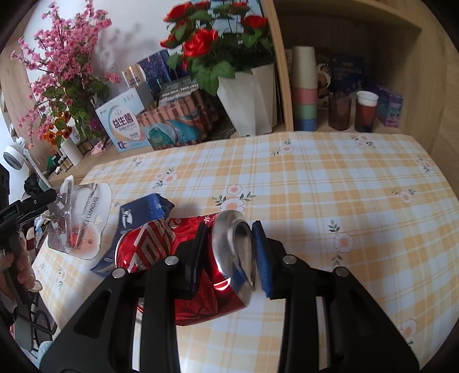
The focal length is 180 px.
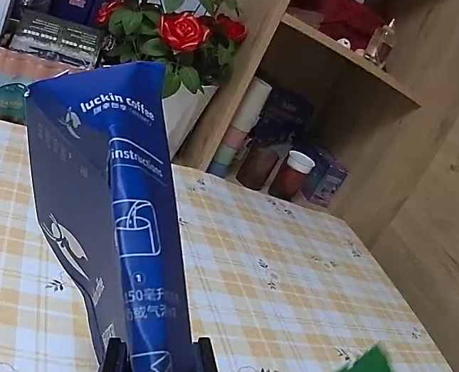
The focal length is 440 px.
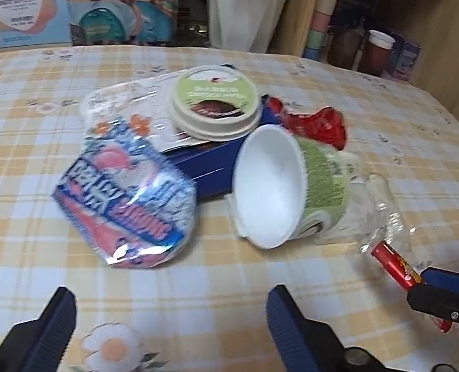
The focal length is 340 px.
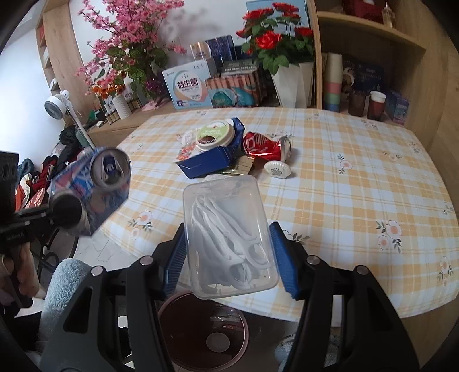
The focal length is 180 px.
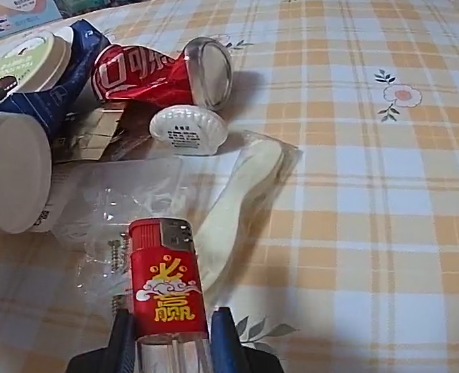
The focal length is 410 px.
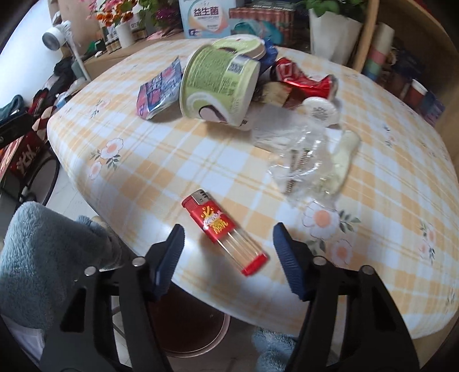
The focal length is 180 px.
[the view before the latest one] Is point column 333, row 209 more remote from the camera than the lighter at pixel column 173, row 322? Yes
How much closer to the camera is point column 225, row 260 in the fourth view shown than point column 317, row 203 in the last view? 51 mm
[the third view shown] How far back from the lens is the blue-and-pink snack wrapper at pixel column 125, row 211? 241 mm
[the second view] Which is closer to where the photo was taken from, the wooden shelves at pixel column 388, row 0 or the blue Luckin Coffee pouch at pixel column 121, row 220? The blue Luckin Coffee pouch
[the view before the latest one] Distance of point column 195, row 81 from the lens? 260 mm
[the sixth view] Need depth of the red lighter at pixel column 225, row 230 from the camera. 137 mm
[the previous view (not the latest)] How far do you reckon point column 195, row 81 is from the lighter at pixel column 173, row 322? 179 mm
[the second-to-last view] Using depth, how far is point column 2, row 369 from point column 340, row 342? 178 mm
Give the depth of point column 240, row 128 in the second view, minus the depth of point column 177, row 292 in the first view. 828 mm
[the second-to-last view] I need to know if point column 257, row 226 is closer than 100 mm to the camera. No
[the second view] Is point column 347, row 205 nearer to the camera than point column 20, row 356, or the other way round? Point column 20, row 356
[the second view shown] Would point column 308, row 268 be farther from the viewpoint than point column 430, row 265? No
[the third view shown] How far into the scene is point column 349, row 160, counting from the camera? 344 mm
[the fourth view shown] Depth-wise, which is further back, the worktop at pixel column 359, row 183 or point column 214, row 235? The worktop at pixel column 359, row 183
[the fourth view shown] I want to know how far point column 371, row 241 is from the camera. 203 mm
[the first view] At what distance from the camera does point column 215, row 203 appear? 297 mm
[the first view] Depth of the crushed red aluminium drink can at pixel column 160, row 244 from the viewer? 112 mm
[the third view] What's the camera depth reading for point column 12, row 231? 229 mm
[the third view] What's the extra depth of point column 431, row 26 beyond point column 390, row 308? 449 mm
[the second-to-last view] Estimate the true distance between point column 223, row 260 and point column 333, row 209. 70 mm
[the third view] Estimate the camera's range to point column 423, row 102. 667 mm
